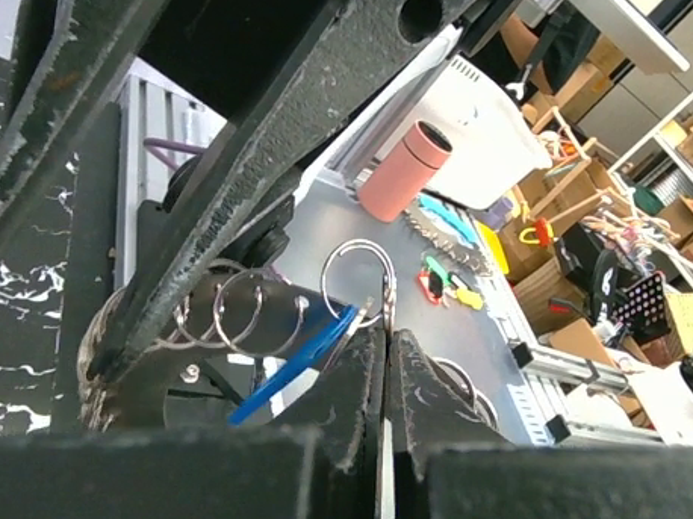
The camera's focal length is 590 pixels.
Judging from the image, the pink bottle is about 14.3 cm long.
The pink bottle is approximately 6.4 cm in width.
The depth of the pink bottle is 74.9 cm.
